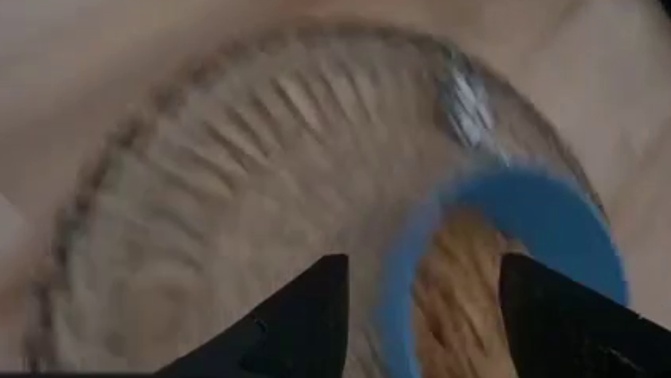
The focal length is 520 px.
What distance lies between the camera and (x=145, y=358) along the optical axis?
0.764 ft

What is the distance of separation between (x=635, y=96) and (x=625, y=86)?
0.015 metres

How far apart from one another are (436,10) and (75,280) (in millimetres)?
275

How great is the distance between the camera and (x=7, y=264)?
0.743 feet

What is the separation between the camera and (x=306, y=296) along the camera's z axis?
82 millimetres

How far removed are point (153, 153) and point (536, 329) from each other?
8.13 inches

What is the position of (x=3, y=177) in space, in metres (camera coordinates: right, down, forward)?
(-0.141, -0.005, 0.233)

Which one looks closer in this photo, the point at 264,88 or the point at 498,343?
the point at 498,343

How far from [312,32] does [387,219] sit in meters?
0.120

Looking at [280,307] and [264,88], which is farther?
[264,88]

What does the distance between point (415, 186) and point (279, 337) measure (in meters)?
0.254

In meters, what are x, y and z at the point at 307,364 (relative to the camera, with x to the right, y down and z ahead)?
(-0.004, 0.024, 0.070)

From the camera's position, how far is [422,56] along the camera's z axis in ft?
1.116

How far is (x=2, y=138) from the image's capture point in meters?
0.236

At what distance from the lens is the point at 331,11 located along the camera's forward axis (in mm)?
321

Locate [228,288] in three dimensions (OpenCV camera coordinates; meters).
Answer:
(-0.051, 0.048, 0.253)

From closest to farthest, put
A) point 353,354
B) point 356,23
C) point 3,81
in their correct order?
point 3,81 → point 353,354 → point 356,23

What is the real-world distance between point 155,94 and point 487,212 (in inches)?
7.46

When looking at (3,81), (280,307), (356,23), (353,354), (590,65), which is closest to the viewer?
(280,307)

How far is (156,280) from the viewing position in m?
0.241

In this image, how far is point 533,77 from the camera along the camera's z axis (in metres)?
0.390

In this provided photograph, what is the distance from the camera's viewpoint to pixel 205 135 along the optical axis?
263mm

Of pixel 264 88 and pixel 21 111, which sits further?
pixel 264 88
